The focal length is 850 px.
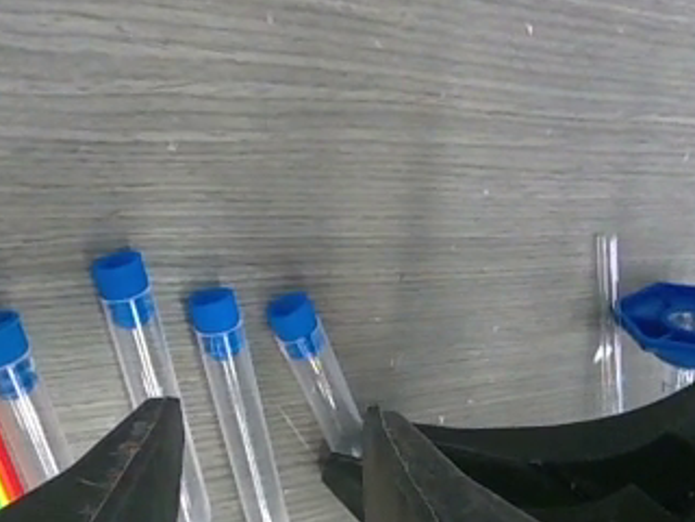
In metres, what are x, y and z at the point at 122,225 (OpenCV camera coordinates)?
(-0.057, -0.009, 0.211)

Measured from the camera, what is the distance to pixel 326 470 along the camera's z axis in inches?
10.36

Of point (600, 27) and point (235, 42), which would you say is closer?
point (235, 42)

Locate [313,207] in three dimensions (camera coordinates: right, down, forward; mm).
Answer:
(-10, -15, 245)

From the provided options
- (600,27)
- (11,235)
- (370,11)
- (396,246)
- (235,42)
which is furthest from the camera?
(600,27)

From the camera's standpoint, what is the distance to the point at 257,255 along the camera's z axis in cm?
23.7

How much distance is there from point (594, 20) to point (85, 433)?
212 millimetres

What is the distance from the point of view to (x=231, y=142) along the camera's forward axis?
225 millimetres

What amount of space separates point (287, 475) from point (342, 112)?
11.0 cm

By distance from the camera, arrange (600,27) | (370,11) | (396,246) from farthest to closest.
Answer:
(600,27)
(396,246)
(370,11)

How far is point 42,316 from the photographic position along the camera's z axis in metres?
0.204

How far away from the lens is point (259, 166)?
231 mm

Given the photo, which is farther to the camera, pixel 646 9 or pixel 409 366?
pixel 646 9

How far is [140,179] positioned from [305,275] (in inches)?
2.31

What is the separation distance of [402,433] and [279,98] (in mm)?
129

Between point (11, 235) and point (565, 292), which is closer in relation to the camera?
point (11, 235)

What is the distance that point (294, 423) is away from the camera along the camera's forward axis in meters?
0.256

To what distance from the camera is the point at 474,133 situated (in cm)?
27.6

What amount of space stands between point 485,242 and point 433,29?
72 mm

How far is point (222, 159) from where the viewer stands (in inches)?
8.84

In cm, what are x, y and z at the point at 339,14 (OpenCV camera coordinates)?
(-0.3, -6.7, 23.7)

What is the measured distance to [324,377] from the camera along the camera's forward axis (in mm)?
260

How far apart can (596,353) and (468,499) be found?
253 millimetres
